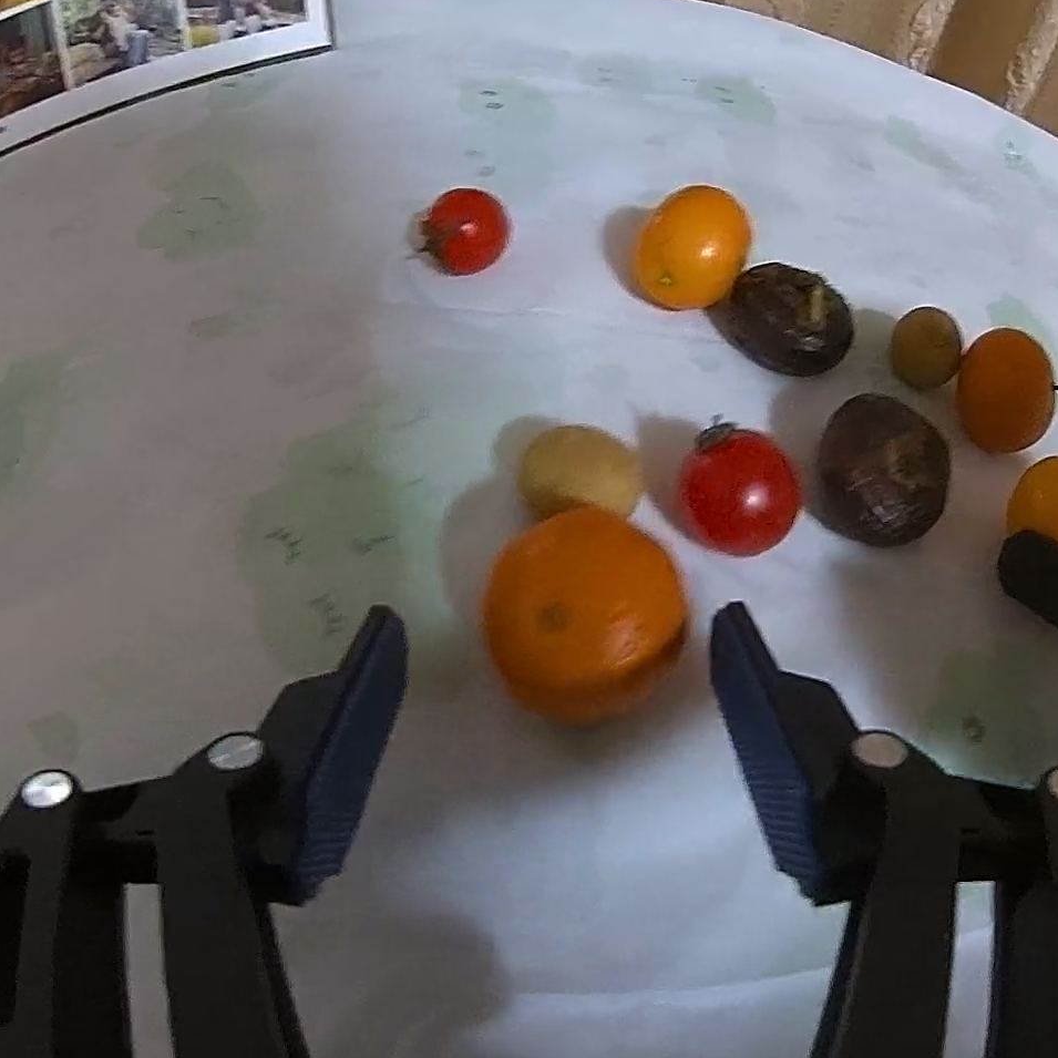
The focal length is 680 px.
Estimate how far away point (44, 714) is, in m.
0.107
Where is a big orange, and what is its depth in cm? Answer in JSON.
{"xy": [583, 616], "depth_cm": 11.2}
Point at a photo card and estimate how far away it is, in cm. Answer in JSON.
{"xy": [65, 12], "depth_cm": 21.7}
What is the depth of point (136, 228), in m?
0.205
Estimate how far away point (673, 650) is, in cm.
11.8
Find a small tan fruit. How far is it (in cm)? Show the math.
Location: (577, 472)
Edges: (515, 472), (641, 471)
Size in the image = sqrt((641 - 515)^2 + (472 - 471)^2) = 126 px
Physical size ≈ 2.8 cm
Distance from the camera = focal length * physical size / size in the image = 680 * 2.8 / 126 = 15.1 cm
